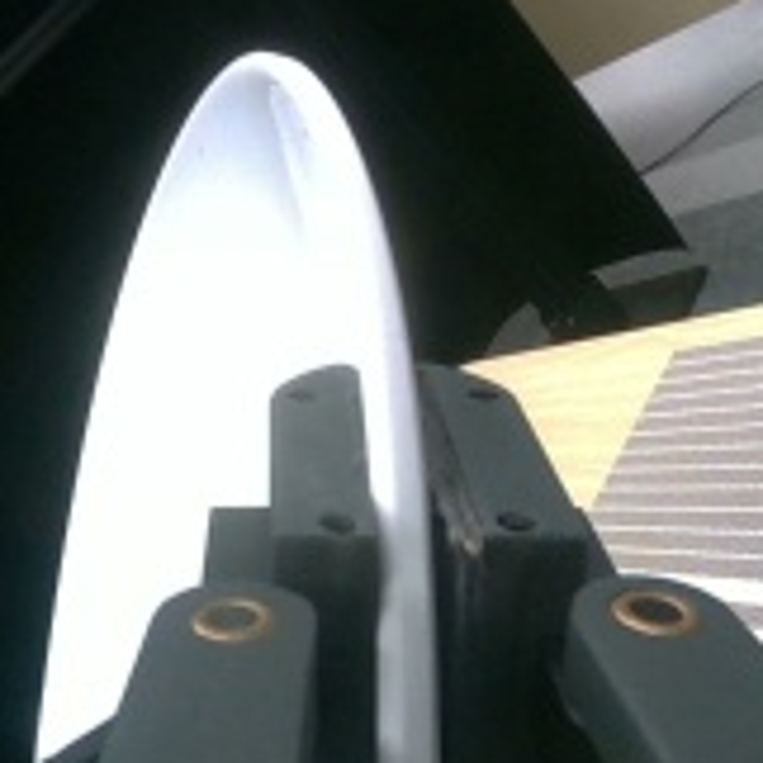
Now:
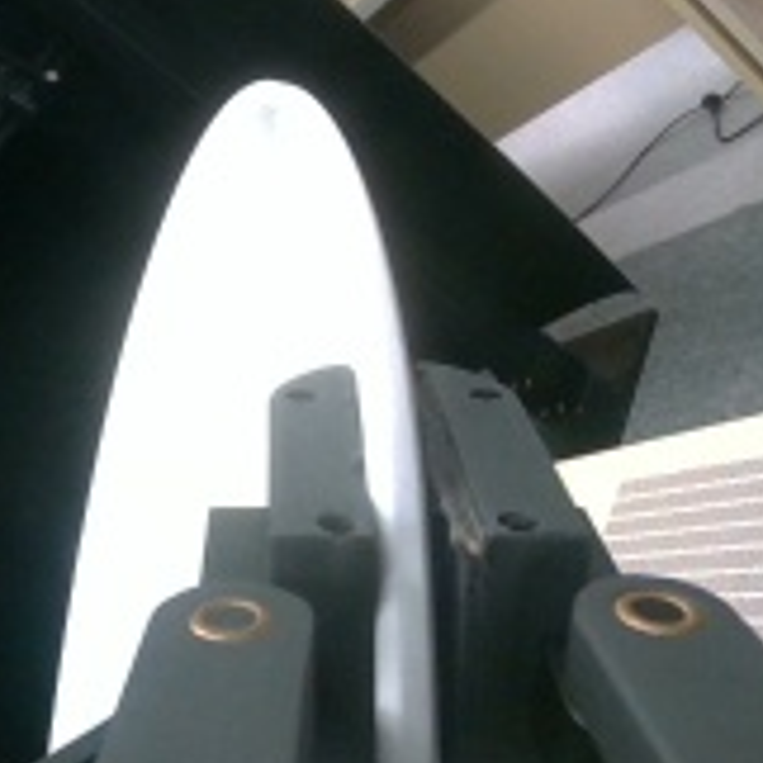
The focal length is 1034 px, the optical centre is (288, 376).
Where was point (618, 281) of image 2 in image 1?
[672, 237]
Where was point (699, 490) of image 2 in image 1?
[742, 358]
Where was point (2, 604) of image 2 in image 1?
[34, 451]
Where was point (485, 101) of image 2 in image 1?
[570, 38]
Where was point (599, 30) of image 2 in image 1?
out of view
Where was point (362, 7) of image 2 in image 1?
out of view
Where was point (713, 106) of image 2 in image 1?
out of view
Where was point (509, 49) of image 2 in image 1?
out of view
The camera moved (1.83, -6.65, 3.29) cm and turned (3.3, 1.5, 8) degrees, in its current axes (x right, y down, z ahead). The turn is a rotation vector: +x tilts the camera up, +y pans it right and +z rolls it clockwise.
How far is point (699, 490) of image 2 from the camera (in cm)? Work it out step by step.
Match in image 1: (742, 358)
Lens distortion: small
Without the rotation = (742, 358) rotated by (-3.3, -1.5, -8) degrees = (707, 357)
Disparity in y = 357 - 490 = -133 px
Pixels from centre = 357 - 376 = -19 px
Depth = (focal length * move down - pixels from centre * move ahead) / disparity = (1034 * (-6.65) - (-19) * 3.29) / (-133) = (-6876.1 - (-62.51)) / (-133) = -6813.59 / (-133) = 51.2 cm
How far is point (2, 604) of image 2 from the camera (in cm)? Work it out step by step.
Match in image 1: (34, 451)
Lens distortion: small
Without the rotation = (34, 451) rotated by (-3.3, -1.5, -8) degrees = (21, 549)
Disparity in y = 549 - 604 = -55 px
Pixels from centre = 549 - 376 = 173 px
Depth = (focal length * move down - pixels from centre * move ahead) / disparity = (1034 * (-6.65) - 173 * 3.29) / (-55) = (-6876.1 - 569.17) / (-55) = -7445.27 / (-55) = 135.4 cm
